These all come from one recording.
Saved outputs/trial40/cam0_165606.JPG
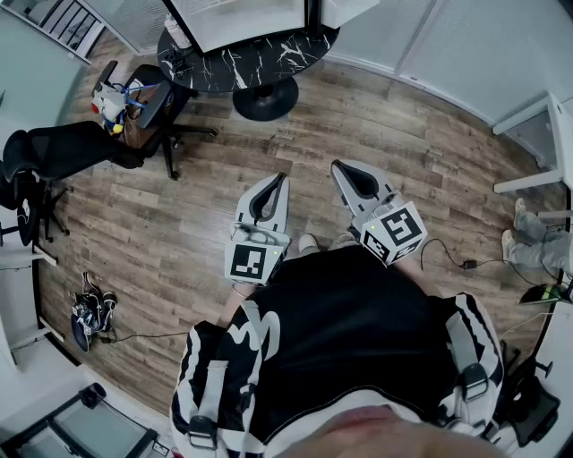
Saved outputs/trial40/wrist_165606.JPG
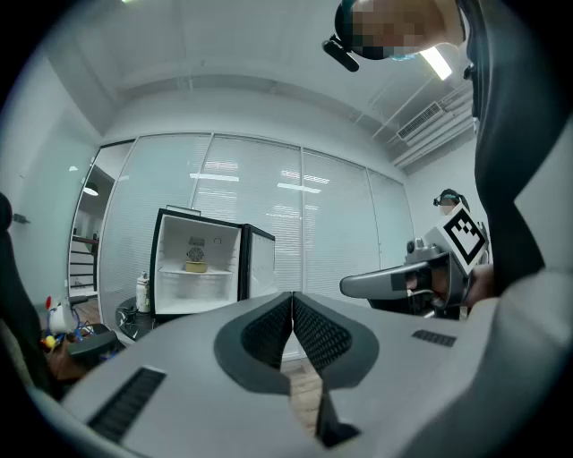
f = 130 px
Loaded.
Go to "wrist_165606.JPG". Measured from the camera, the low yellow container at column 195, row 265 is 55 cm away.
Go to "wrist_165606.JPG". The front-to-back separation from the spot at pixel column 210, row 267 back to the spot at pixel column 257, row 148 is 66 cm.
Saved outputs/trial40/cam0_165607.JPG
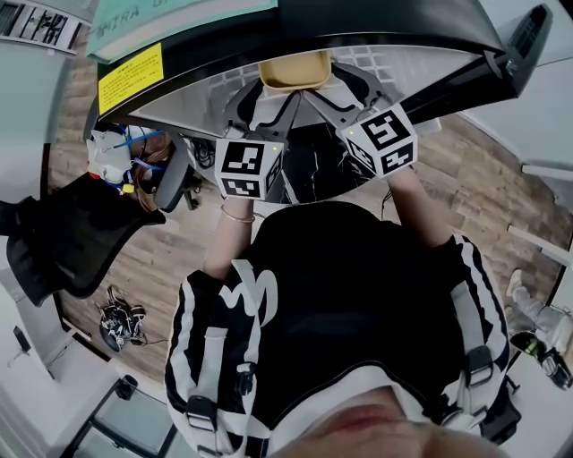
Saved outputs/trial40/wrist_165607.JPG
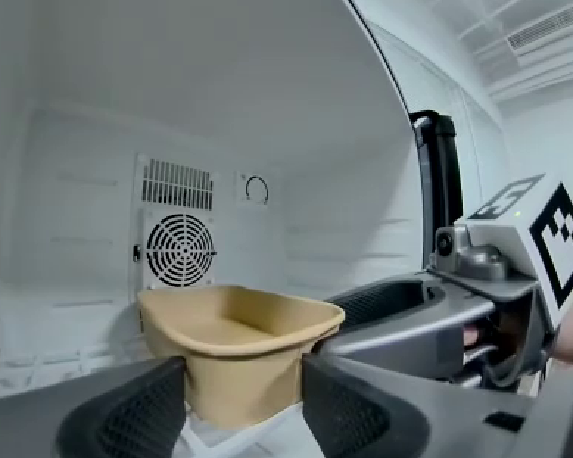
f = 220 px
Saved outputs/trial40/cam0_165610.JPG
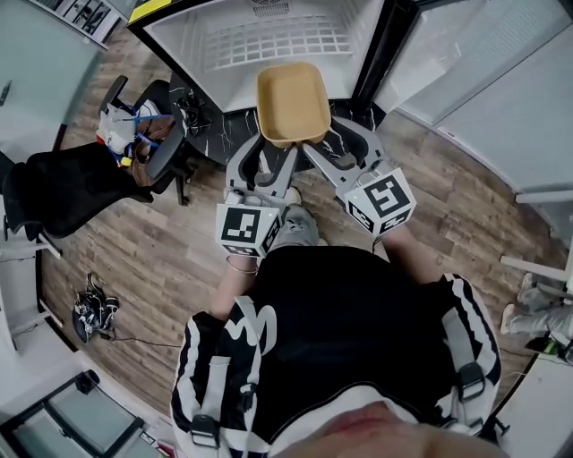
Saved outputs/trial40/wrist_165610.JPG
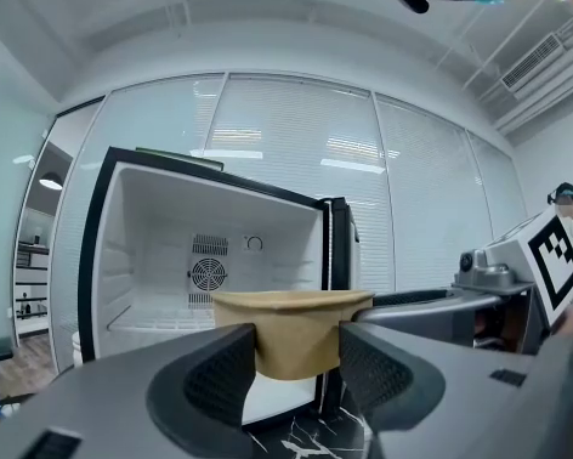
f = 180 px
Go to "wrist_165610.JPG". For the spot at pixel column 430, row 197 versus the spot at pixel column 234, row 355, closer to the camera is the spot at pixel column 234, row 355.
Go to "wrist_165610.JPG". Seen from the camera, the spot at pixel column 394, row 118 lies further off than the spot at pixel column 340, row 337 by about 103 cm.
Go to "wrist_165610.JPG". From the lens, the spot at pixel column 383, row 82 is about 119 cm away.
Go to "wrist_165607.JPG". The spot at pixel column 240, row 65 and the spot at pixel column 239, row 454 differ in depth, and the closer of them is the spot at pixel column 240, row 65.
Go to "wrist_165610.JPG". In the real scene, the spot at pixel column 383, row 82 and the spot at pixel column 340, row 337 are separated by 188 cm, point to point.
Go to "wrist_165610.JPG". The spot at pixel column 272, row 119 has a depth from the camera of 103 cm.
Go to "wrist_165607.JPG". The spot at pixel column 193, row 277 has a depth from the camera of 23 cm.
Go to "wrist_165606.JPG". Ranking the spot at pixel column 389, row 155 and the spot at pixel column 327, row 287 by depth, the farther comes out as the spot at pixel column 389, row 155.
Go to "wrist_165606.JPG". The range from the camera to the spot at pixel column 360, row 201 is 169 cm.
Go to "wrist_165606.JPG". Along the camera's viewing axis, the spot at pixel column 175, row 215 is 49 cm out.
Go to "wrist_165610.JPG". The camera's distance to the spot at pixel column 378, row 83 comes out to 117 cm.
